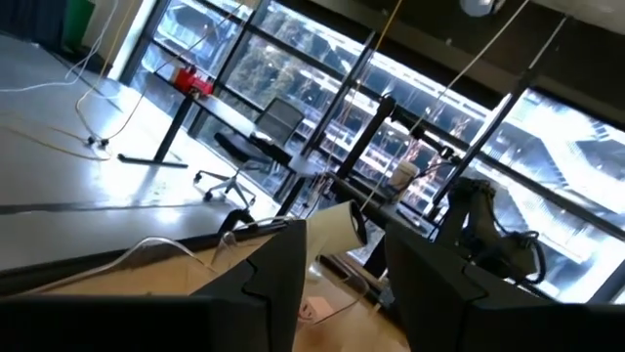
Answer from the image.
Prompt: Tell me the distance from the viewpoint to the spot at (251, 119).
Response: 4.12 metres.

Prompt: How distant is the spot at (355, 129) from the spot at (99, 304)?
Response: 3.76 metres.

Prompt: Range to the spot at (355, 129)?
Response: 3.72 metres.

